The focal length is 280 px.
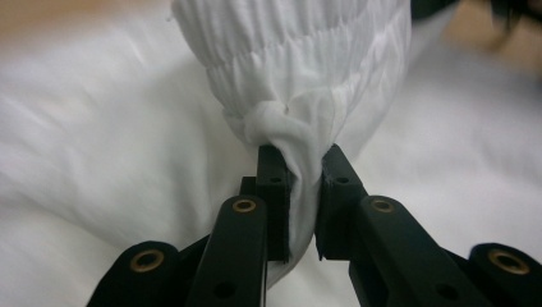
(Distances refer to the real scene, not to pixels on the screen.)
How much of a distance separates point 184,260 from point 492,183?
24.9cm

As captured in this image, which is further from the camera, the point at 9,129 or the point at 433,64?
the point at 433,64

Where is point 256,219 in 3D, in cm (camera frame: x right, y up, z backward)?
(-0.4, -1.6, -6.8)

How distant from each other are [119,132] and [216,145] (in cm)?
7.5

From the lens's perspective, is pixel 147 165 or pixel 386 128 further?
pixel 386 128

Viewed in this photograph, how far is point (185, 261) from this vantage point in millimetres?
64

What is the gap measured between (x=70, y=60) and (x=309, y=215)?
266 mm

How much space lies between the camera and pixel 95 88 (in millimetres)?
230

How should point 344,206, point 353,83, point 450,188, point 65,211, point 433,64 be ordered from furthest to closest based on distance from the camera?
point 433,64 → point 450,188 → point 65,211 → point 353,83 → point 344,206

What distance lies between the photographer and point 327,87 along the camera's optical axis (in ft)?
0.353

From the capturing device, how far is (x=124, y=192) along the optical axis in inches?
7.41

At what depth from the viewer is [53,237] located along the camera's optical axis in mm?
167

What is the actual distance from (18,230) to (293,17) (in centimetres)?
20.0

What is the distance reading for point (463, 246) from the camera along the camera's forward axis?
0.189 meters

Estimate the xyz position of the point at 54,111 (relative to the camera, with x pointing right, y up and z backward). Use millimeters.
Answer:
(-169, 33, -214)

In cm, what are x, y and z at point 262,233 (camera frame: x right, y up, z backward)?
(-0.2, -1.8, -6.3)

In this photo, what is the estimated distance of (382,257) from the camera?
5.8cm

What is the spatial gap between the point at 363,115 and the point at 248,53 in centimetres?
7.0

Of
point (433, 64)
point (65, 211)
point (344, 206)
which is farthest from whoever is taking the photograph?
point (433, 64)

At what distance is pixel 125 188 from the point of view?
18.9cm

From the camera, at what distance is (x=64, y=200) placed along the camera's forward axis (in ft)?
0.589

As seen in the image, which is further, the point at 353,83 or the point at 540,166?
the point at 540,166

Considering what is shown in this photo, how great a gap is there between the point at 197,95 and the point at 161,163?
7.0 cm
